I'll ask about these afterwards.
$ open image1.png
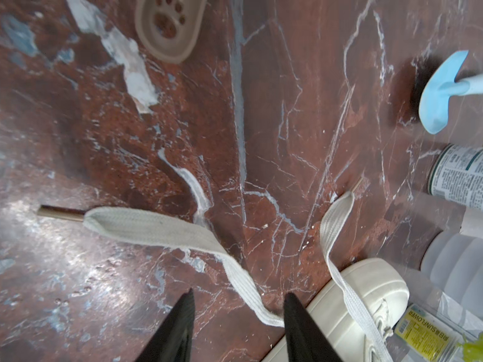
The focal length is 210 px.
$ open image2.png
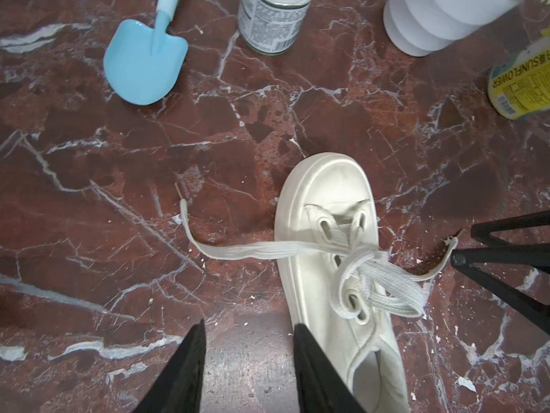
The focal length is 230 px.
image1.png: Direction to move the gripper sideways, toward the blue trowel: right.
